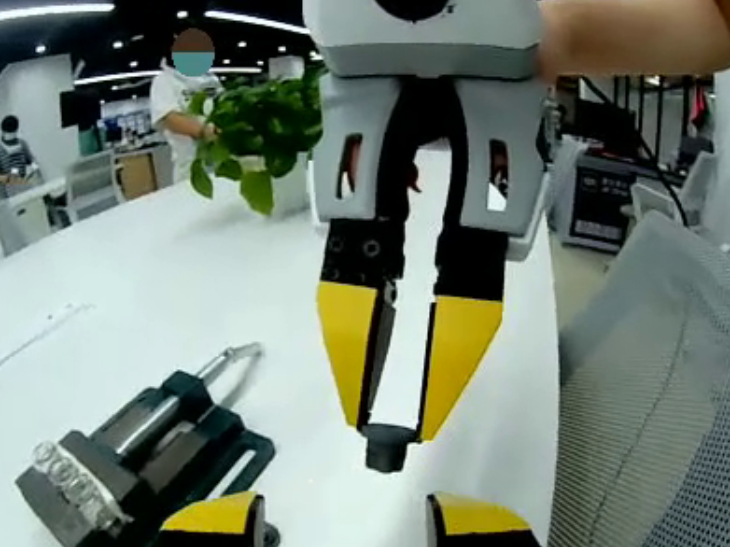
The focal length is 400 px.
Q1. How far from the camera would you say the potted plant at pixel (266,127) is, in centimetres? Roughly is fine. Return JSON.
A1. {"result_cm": 68}

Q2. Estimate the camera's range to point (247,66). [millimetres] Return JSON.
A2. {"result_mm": 5196}

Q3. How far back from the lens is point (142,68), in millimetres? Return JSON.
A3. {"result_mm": 4393}

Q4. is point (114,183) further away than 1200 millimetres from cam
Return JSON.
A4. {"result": true}

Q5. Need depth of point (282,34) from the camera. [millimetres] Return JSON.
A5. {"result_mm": 5033}

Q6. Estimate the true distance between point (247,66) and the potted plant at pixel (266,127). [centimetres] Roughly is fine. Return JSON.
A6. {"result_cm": 558}

